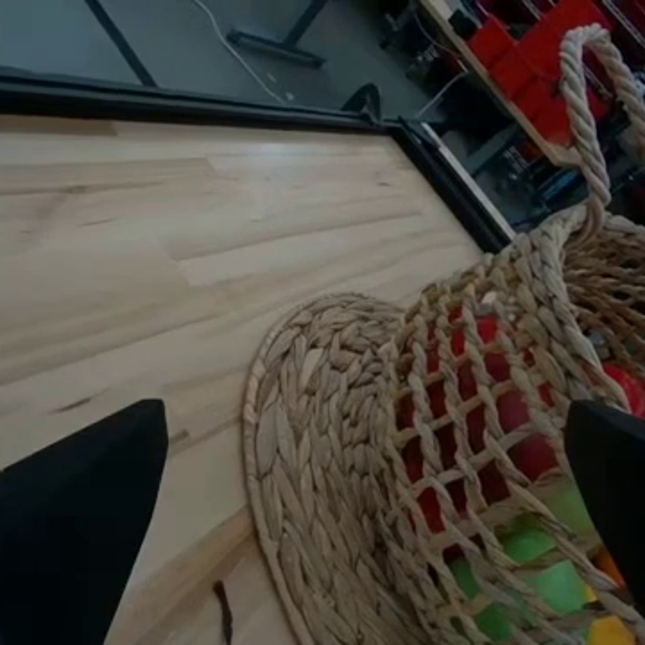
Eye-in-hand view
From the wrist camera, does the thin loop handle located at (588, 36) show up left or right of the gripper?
Right.
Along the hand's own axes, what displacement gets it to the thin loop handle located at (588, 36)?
13.9 centimeters to the right / 10.1 centimeters up / 26.8 centimeters forward.
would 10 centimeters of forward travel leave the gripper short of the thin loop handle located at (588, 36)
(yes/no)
Yes.
